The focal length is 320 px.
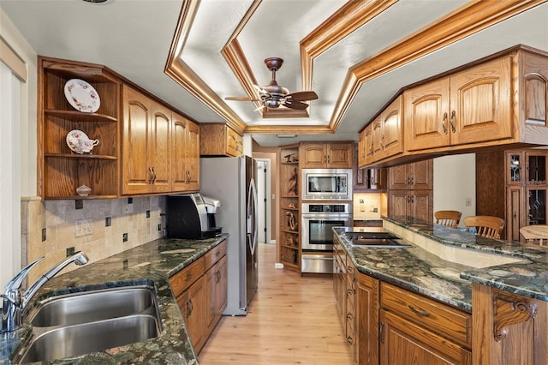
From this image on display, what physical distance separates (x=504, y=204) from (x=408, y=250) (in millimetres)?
3066

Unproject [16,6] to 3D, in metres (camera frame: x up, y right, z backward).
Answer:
(0.70, -1.03, -1.26)

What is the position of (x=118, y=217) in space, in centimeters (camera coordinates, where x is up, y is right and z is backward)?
(-28, -126, -255)

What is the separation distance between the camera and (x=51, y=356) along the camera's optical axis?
1328 millimetres

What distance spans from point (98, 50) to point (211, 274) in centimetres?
204

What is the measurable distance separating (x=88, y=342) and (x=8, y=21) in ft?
4.87

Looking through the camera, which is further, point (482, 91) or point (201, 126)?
point (201, 126)

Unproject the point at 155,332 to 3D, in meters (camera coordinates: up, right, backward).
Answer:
(-0.70, -0.55, -1.46)

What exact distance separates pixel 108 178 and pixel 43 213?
413 millimetres

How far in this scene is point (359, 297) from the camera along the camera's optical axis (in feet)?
7.00

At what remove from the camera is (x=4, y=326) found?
1224 millimetres

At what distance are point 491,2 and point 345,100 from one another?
1.47 meters

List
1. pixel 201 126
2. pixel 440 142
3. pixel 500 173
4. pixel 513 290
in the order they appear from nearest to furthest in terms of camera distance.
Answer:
pixel 513 290, pixel 440 142, pixel 201 126, pixel 500 173

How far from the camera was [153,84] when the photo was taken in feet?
7.36

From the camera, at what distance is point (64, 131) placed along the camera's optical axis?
6.40 ft

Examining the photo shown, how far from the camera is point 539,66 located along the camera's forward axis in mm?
1627

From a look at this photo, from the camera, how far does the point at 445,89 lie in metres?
1.97

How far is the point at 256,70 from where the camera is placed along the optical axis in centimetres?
261

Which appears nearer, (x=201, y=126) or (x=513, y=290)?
(x=513, y=290)

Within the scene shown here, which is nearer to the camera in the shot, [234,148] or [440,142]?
[440,142]

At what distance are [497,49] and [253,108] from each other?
2295mm

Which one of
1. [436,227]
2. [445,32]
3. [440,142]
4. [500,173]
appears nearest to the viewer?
[445,32]

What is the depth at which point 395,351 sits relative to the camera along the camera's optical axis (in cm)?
180
